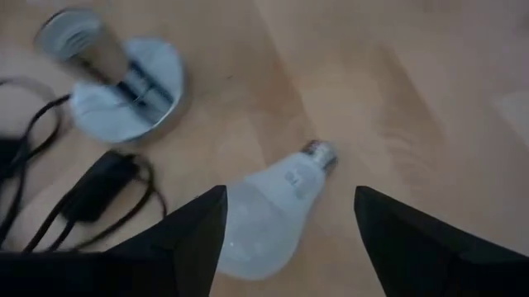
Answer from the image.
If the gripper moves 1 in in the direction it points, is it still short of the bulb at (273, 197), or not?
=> Yes
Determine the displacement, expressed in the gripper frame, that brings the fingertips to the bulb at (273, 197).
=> Left by 0.3 in; down by 0.8 in; forward by 1.4 in
